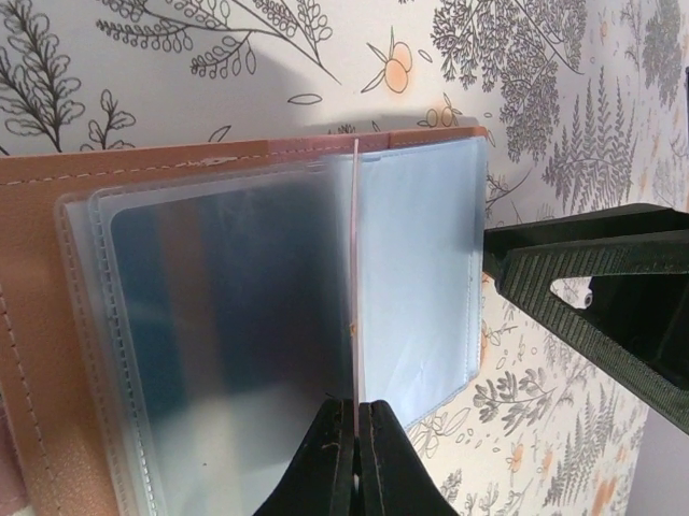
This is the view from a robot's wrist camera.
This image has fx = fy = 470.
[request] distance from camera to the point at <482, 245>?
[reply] 7.0 in.
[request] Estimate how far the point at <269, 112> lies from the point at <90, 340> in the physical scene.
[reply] 2.5 in.
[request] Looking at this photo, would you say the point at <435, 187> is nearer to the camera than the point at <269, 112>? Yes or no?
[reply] No.
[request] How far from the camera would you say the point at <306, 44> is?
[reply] 4.5 in.
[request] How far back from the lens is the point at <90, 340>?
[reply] 3.4 in.
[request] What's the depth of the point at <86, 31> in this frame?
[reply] 3.2 in.
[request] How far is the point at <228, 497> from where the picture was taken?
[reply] 4.5 in.
